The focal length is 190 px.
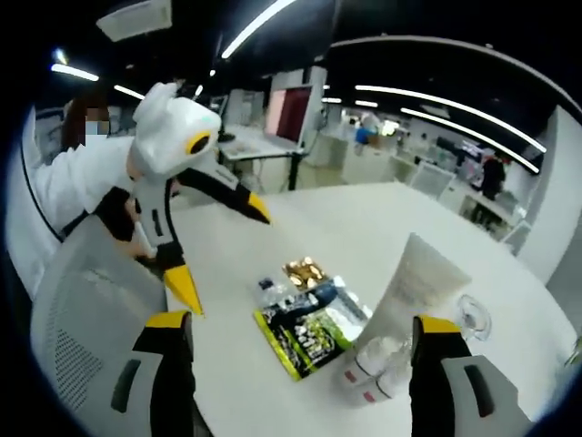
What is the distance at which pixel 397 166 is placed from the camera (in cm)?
238.7

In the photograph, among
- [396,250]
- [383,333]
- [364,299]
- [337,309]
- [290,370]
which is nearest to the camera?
[383,333]

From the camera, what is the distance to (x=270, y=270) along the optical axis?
335 millimetres

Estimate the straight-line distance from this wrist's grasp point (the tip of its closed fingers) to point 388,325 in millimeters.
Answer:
75

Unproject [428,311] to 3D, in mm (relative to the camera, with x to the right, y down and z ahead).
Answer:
(98, 66, 115)

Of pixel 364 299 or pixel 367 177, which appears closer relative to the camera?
pixel 364 299

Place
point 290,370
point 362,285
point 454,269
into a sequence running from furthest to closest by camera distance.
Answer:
point 362,285, point 290,370, point 454,269

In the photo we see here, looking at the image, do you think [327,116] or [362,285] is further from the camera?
[327,116]

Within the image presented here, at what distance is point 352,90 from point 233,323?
521.8 centimetres

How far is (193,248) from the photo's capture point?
0.347 m

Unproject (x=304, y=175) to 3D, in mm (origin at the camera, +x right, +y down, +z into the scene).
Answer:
(26, -871, 3169)

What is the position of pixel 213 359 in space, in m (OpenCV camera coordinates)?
(-0.112, 0.166, 0.181)

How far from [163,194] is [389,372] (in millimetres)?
245

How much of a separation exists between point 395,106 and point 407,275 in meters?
4.919

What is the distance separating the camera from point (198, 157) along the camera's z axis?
0.533 ft

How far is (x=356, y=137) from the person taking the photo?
2.732m

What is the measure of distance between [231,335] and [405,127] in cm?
482.1

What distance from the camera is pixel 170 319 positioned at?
8.0 centimetres

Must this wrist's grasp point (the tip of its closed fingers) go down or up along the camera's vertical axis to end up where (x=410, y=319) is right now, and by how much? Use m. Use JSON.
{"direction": "down", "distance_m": 0.021}

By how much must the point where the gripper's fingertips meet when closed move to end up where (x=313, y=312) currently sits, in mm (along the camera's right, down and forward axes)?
(4, 72, 138)

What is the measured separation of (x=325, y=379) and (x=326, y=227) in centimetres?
35.9

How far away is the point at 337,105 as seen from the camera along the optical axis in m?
4.136

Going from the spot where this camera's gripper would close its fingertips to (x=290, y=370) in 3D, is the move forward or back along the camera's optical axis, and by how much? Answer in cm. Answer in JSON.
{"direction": "forward", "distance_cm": 5.9}

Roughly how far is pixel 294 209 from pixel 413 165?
2.285 meters

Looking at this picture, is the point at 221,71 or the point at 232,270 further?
the point at 221,71

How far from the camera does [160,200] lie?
13.8cm

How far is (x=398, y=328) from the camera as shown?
0.135 m
